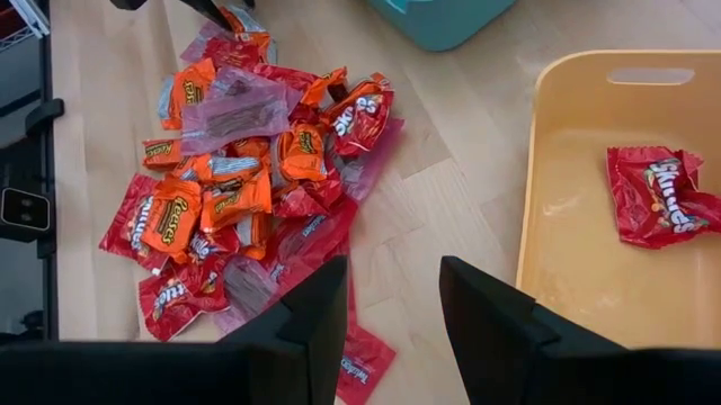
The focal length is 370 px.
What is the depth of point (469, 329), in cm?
8.4
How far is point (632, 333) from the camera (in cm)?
24.4
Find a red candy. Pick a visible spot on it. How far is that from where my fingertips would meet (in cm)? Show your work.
Where the fingertips would meet: at (398, 267), depth ≈ 10.9 cm
Red candy: at (667, 213), depth ≈ 24.6 cm
Ahead = object depth - fingertip depth = 24.6 - 10.9 = 13.7 cm
Right of the fingertips ≈ 19.7 cm
Down from the fingertips ≈ -1.3 cm
Total distance = √(ahead² + right² + down²) = √(13.7² + 19.7² + (-1.3)²) = 24.0 cm
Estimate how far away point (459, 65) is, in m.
0.348
